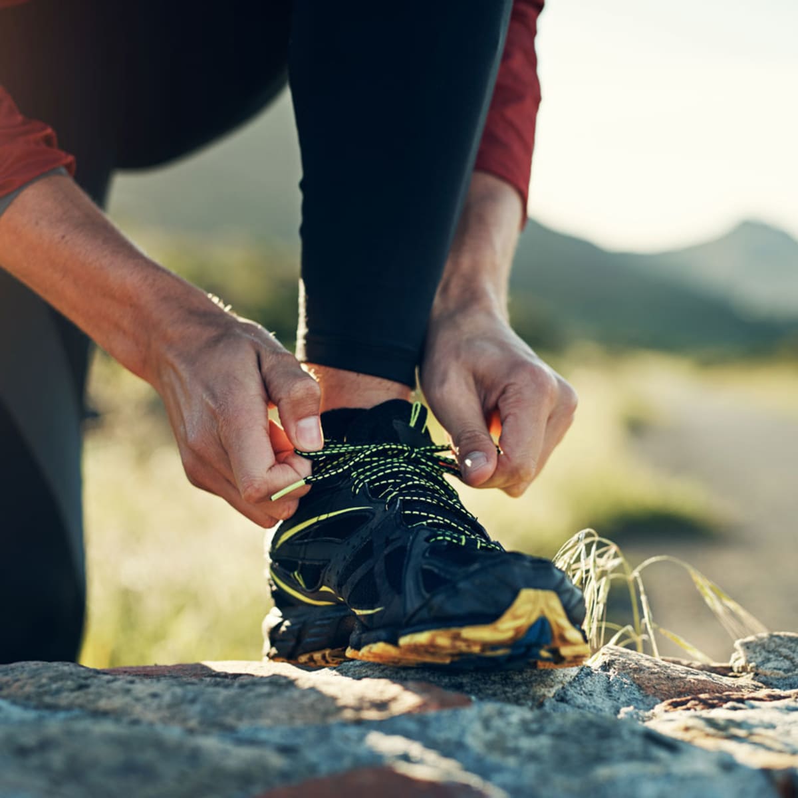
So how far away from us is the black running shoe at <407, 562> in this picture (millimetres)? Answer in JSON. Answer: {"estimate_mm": 902}
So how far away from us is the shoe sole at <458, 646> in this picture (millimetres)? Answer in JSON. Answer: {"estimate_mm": 846}
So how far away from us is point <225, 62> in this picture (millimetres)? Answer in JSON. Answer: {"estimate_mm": 1319}
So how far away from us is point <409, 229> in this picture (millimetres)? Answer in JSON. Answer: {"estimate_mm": 1070}
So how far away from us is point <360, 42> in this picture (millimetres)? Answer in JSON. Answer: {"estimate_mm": 1054}
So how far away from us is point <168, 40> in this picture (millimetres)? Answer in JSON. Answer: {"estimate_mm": 1295}
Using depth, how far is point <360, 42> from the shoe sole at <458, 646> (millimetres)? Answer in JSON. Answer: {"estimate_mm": 513}
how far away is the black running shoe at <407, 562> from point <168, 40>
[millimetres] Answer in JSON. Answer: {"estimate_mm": 669}
